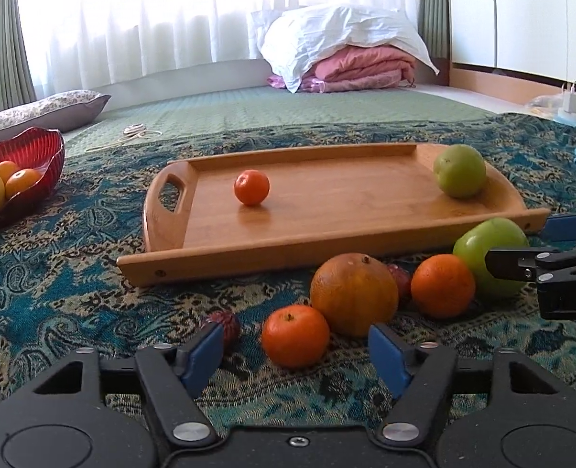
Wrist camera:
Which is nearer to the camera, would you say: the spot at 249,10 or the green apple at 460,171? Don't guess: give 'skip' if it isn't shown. The green apple at 460,171
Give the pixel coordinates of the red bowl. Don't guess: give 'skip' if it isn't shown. 47,151
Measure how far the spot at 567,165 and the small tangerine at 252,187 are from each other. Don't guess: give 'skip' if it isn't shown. 53.8 cm
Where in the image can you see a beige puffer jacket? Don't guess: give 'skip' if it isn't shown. skip
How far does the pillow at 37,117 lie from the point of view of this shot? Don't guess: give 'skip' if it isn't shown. 104.3 cm
